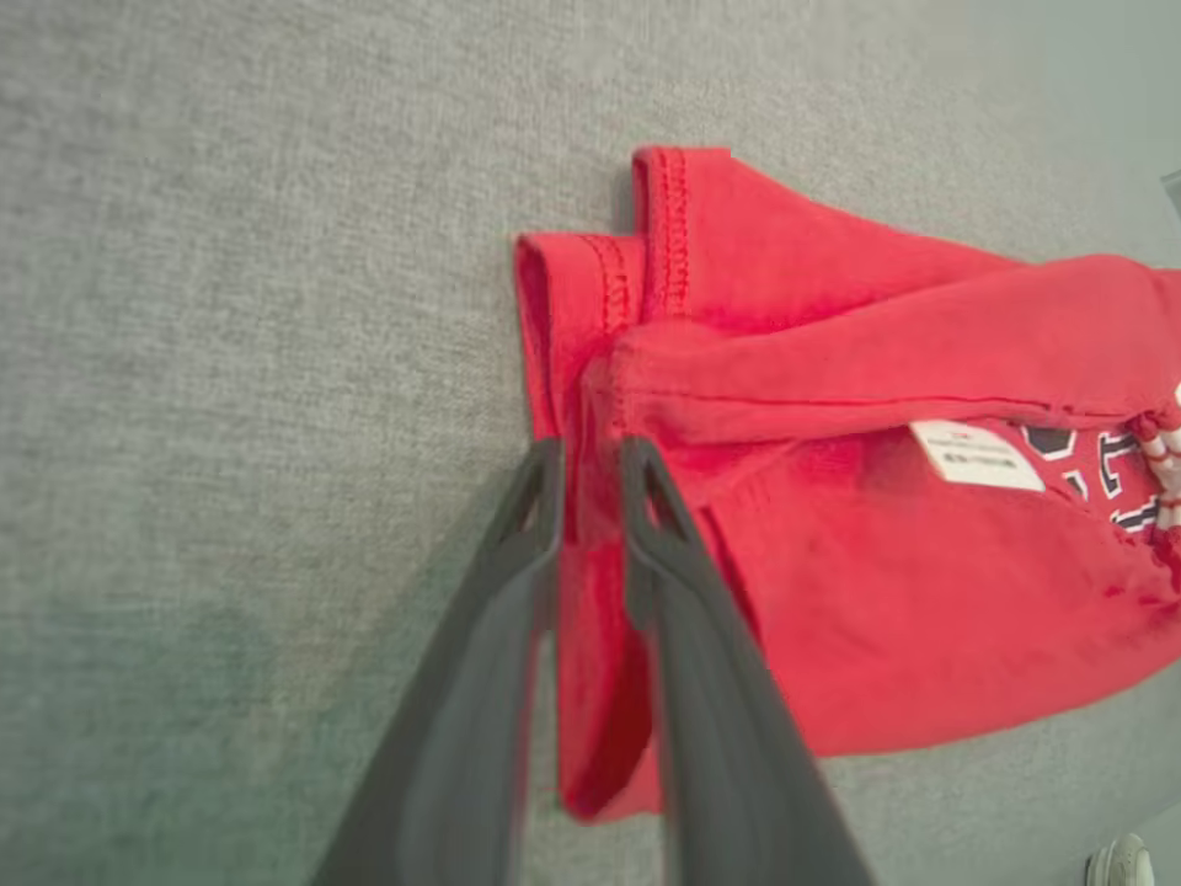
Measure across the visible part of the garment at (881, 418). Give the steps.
Real size ≈ 14.5 cm
Edge pixels: (832, 209), (956, 737)
Size in pixels = √((956 − 832)² + (737 − 209)²) = 542 px
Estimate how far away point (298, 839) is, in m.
0.088
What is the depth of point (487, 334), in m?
0.114
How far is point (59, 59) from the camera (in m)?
0.086
